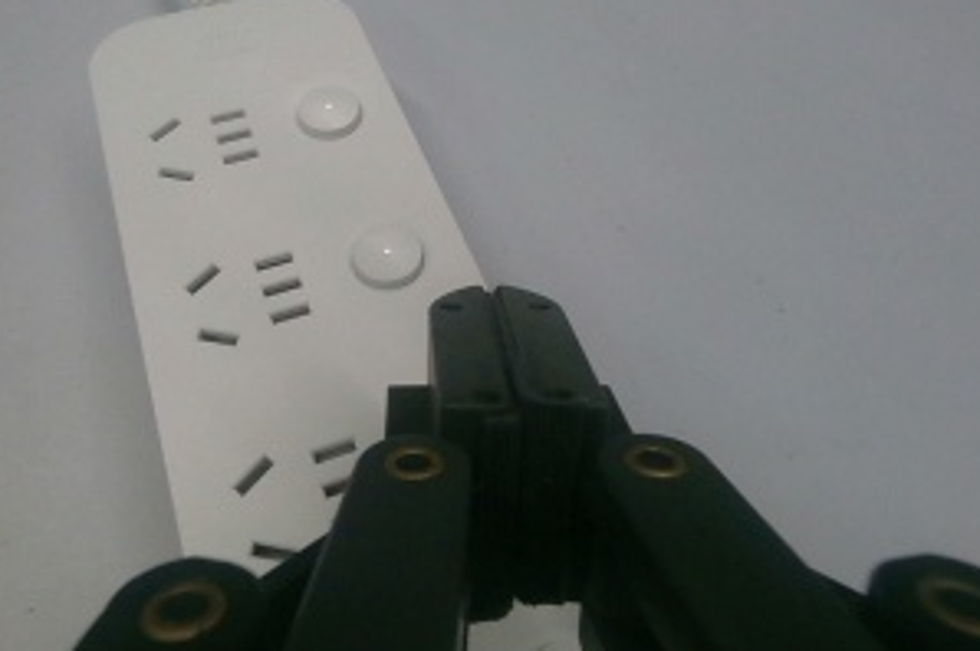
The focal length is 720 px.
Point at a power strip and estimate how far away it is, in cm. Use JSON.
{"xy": [245, 221], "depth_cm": 14.8}
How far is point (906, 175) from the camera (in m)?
0.203
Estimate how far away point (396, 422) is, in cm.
8.5
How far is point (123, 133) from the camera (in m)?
0.159
